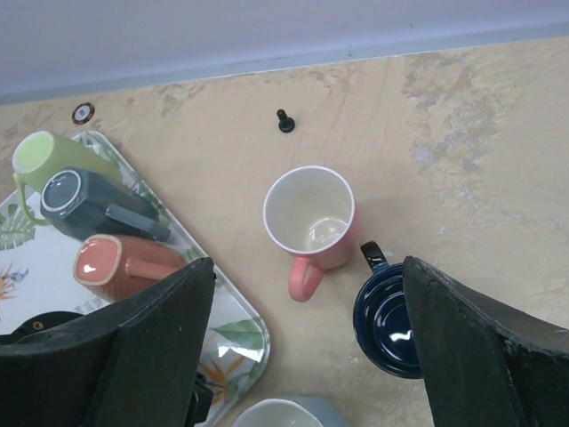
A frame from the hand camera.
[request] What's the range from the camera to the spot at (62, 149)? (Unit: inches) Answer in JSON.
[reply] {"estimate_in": 18.2}
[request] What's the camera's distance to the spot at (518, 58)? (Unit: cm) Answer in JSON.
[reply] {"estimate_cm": 43.7}
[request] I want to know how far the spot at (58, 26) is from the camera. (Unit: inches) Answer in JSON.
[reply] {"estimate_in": 22.1}
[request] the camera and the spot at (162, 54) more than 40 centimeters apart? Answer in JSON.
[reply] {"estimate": true}
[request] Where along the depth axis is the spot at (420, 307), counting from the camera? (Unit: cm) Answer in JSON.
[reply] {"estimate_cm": 12.9}
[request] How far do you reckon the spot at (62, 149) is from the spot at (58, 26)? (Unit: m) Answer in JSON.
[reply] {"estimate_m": 0.223}
